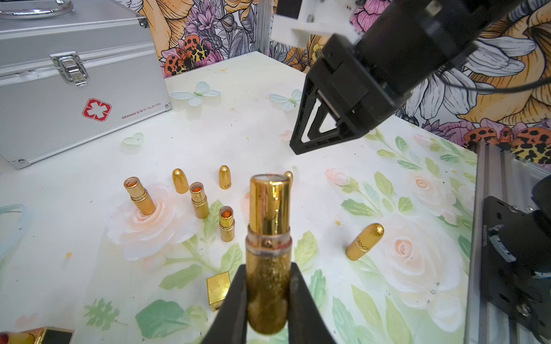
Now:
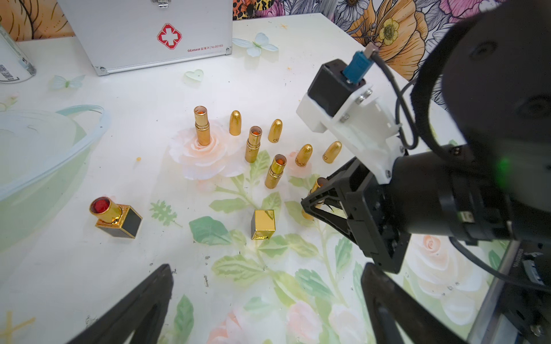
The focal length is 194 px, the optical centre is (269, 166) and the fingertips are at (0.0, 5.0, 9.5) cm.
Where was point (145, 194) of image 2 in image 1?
[77, 297]
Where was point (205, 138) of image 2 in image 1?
[146, 207]
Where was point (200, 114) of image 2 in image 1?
[132, 186]
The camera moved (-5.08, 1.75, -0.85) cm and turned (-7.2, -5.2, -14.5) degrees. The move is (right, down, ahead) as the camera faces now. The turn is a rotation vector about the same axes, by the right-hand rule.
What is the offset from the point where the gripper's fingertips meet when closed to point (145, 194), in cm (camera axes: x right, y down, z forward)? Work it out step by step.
In image 1: (77, 297)
Lens distortion: small
Without the rotation = (77, 297) rotated by (7.2, 5.2, 14.5) degrees = (98, 214)
Parallax in x = 98 - 145 = -47 px
Pixels from centre = 98 - 269 = -171 px
Depth = (focal length * move right - pixels from centre * move ahead) / parallax = (194 * (-5.08) - (-171) * (-0.85)) / (-47) = (-985.52 - 145.35) / (-47) = -1130.87 / (-47) = 24.1 cm
Right of the camera ~ -15.5 cm
Down from the camera ~ 3.3 cm
From the fingertips = (right, down, depth) - fingertips = (-15.5, 3.3, 24.1) - (0.0, 5.0, 9.5) = (-15.5, -1.7, 14.6) cm
Between the fingers? no
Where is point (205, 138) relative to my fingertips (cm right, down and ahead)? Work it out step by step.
In image 1: (146, 207)
Lens distortion: small
Without the rotation = (146, 207) rotated by (7.2, 5.2, 14.5) degrees = (167, 153)
Parallax in x = 167 - 205 = -38 px
Pixels from centre = 167 - 269 = -102 px
Depth = (focal length * move right - pixels from centre * move ahead) / parallax = (194 * (-5.08) - (-102) * (-0.85)) / (-38) = (-985.52 - 86.7) / (-38) = -1072.22 / (-38) = 28.2 cm
Right of the camera ~ -9.4 cm
Down from the camera ~ -3.8 cm
From the fingertips = (right, down, depth) - fingertips = (-9.4, -3.8, 28.2) - (0.0, 5.0, 9.5) = (-9.4, -8.8, 18.7) cm
Between the fingers? no
